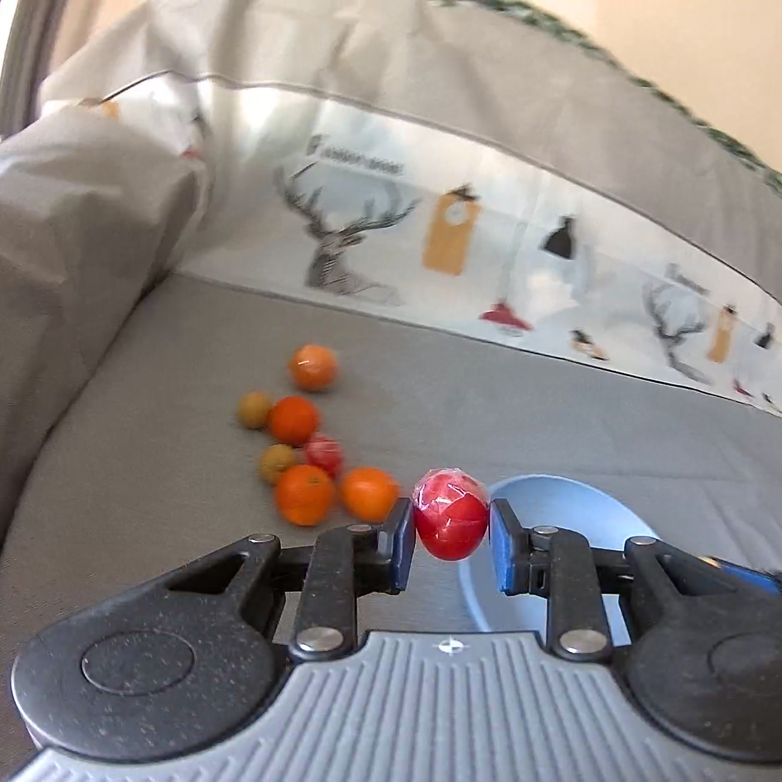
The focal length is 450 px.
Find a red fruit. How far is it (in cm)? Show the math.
Pixel: (452, 506)
Edges: (447, 468), (456, 559)
Apparent span = √((456 - 447)² + (559 - 468)²) = 91 px
True span ≈ 3.1 cm
Depth = focal length × true span / apparent span = 450 × 3.1 / 91 = 15.3 cm
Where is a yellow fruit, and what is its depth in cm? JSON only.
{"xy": [254, 405], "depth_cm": 30.2}
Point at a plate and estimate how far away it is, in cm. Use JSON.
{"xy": [555, 500], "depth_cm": 35.6}
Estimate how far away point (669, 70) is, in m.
0.621
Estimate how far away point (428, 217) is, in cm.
56.8
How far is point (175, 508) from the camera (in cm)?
23.2
